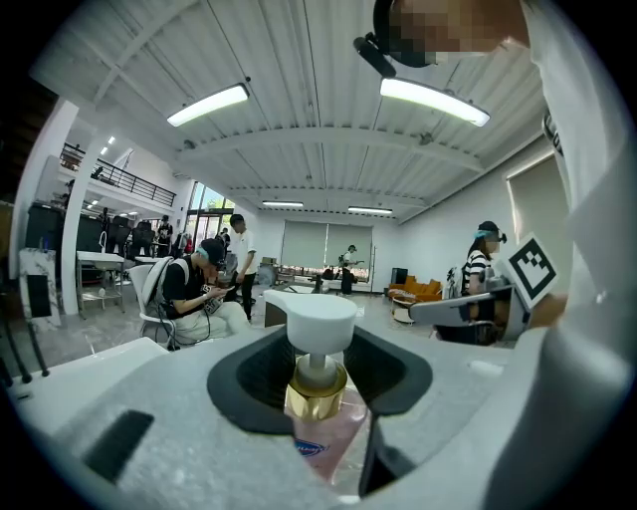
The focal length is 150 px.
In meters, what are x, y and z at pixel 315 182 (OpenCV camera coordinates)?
(-0.081, -1.641, 3.421)

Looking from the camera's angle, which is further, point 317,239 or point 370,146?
point 317,239

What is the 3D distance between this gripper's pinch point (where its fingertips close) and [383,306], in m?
4.26

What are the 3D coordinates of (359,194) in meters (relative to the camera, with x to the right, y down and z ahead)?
(1.076, -1.461, 3.684)

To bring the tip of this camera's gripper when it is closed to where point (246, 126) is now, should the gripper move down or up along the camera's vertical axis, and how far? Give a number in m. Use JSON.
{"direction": "up", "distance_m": 1.892}

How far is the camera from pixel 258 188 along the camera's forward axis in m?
3.87

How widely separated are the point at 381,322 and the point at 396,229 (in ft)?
11.81

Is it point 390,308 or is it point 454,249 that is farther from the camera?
point 390,308

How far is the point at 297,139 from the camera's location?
1787 mm

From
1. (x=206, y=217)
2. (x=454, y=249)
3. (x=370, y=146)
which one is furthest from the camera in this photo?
(x=206, y=217)

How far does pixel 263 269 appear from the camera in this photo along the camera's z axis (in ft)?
16.65

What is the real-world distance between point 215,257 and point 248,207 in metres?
4.26

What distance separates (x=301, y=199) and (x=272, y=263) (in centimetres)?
244.5

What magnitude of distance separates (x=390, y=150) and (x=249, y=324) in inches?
117.67

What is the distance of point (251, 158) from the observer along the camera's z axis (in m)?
2.56

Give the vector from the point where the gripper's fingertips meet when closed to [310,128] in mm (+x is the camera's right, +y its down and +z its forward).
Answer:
(-124, -1757, 1642)

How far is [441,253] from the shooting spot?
305.7 cm

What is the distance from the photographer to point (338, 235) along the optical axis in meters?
5.13

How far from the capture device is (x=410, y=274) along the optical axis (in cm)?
443.3

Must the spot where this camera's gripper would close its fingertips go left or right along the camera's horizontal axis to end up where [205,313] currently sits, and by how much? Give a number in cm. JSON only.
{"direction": "left", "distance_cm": 90.8}

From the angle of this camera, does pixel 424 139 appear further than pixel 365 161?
No

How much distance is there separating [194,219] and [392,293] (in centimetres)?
818.9

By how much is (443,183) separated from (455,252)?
151.0 centimetres

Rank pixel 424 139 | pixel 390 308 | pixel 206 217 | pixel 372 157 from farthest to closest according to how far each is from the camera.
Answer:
pixel 206 217
pixel 390 308
pixel 372 157
pixel 424 139

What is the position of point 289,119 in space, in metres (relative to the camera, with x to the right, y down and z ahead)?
(-0.395, -1.785, 1.619)

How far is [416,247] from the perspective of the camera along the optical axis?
424.3 centimetres

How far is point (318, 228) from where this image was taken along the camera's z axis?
16.937 ft
